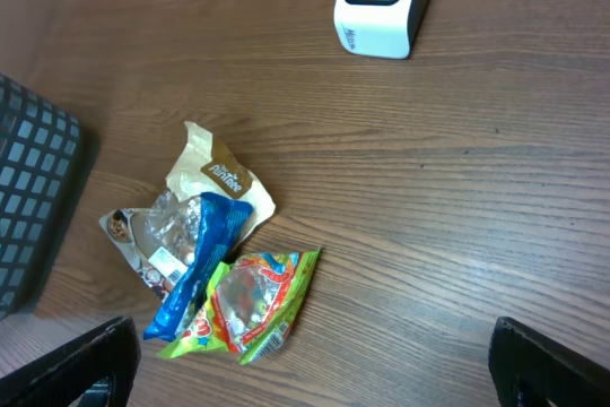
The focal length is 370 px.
Q1. If fog creeps into the image from the top edge, which of the blue packet at (226, 213) or the white barcode scanner at (376, 23) is swallowed first?
A: the white barcode scanner B: the blue packet
A1. A

Q2. If the camera were pointing due north, would the blue packet at (226, 213) be west or east of the white barcode scanner at (376, 23)?
A: west B: east
A2. A

Q3. Would a hand coming straight in from the left edge of the frame pass the white barcode scanner at (376, 23)'s horizontal position before reaching the blue packet at (226, 213)'s?
A: no B: yes
A3. A

Q4. With a dark bar growing down from the image's top, would the white barcode scanner at (376, 23) stay uncovered longer than the blue packet at (226, 213)?
A: no B: yes
A4. A

